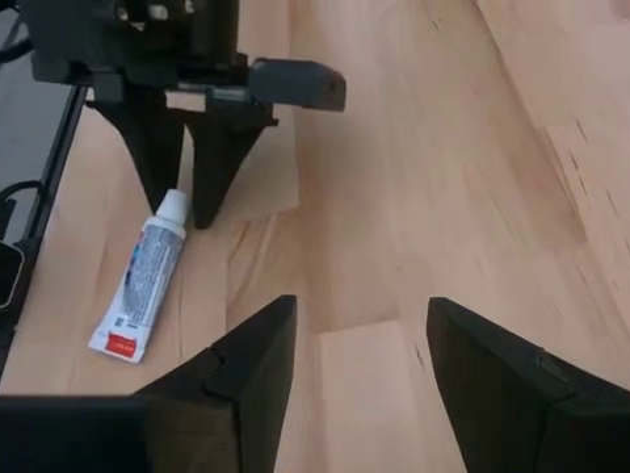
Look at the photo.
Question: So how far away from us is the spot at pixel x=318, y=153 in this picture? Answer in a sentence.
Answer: The camera sees the spot at pixel x=318, y=153 at a depth of 27.0 cm.

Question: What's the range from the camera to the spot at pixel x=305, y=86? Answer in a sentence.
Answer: The spot at pixel x=305, y=86 appears at a camera distance of 19.5 cm.

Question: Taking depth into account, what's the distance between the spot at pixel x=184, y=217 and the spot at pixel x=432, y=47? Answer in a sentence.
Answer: Measured point to point, the spot at pixel x=184, y=217 and the spot at pixel x=432, y=47 are 19.7 cm apart.

